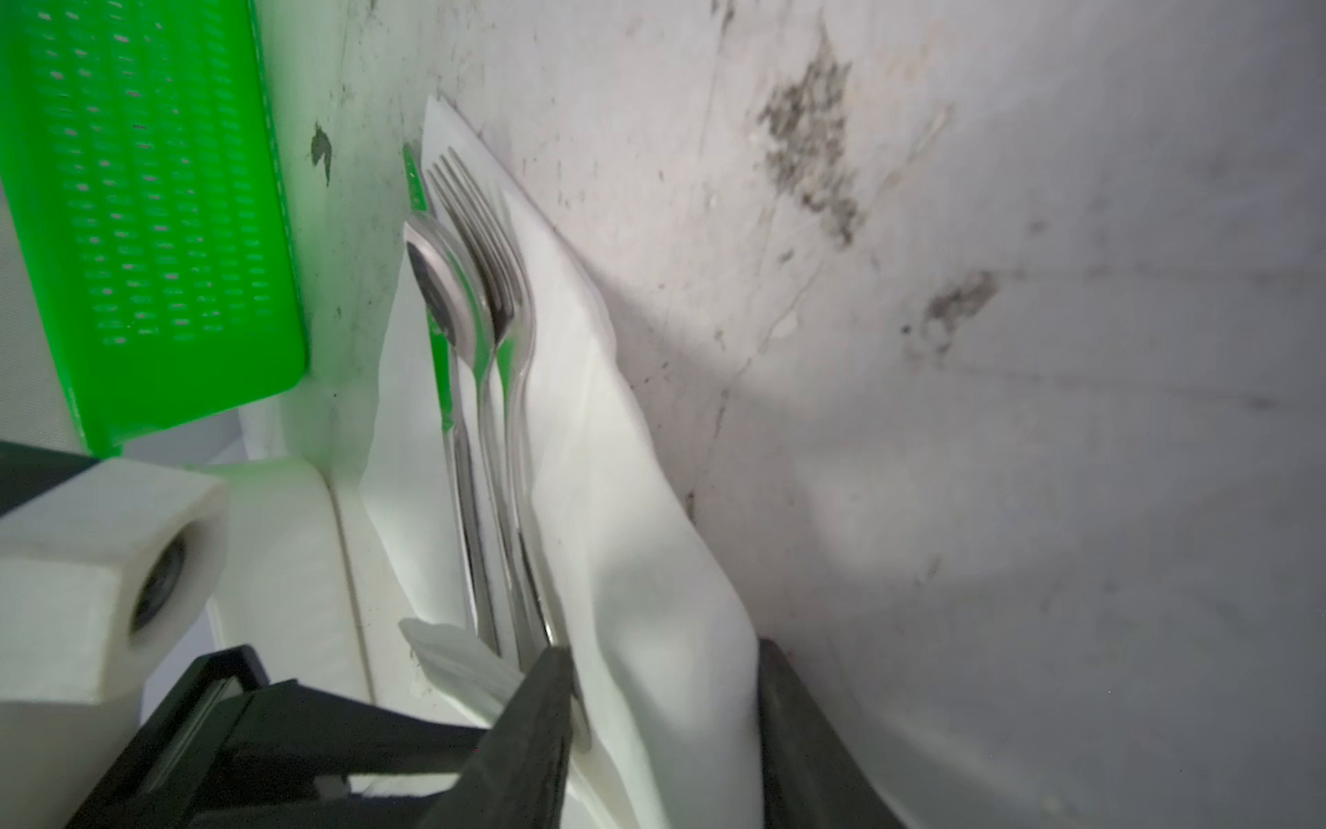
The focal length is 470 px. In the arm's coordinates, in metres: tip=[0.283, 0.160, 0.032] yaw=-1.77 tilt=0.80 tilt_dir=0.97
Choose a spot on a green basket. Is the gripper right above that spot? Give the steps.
Green basket: at (140, 174)
Going straight down, the gripper lands at: (700, 628)
Gap right in the image: about -0.288 m
Gap up in the image: about 0.129 m
Image right, in the arm's axes = (cos(yaw), sin(yaw)) = (cos(-1.77), sin(-1.77)) = (-0.198, -0.980)
Image up, in the arm's axes = (-sin(yaw), cos(yaw)) = (0.980, -0.198)
Move = gap right * image right + gap up * image up = -0.288 * (-0.198, -0.980) + 0.129 * (0.980, -0.198) = (0.183, 0.257) m
Goal = tip + move = (0.283, 0.160) + (0.183, 0.257) = (0.466, 0.417) m
Distance to move = sqrt(0.183^2 + 0.257^2) = 0.315 m
Lined up (within 0.02 m)? 0.315 >= 0.02, so no
